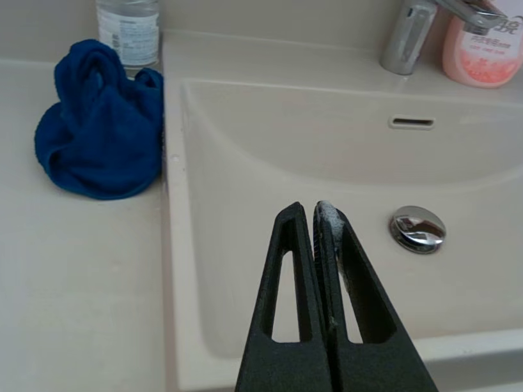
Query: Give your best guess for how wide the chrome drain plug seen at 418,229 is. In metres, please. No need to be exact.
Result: 0.07
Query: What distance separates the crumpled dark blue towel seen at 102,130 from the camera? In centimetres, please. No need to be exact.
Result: 36
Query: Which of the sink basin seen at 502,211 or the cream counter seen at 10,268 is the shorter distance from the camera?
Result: cream counter
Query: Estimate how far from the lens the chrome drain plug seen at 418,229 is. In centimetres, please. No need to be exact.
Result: 50
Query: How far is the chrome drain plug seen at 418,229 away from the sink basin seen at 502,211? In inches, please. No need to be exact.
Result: 5
